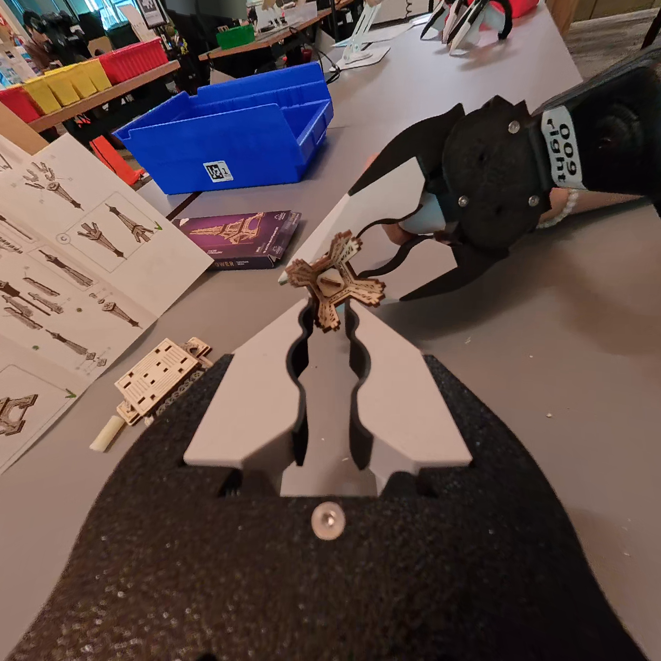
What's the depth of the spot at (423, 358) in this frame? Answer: About 94 mm.
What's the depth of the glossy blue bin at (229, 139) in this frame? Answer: About 393 mm.
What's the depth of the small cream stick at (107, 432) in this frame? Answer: About 211 mm.
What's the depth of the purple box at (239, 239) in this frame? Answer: About 326 mm.
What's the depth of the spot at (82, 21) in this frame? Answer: About 3070 mm.
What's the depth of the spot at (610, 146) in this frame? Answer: About 103 mm.
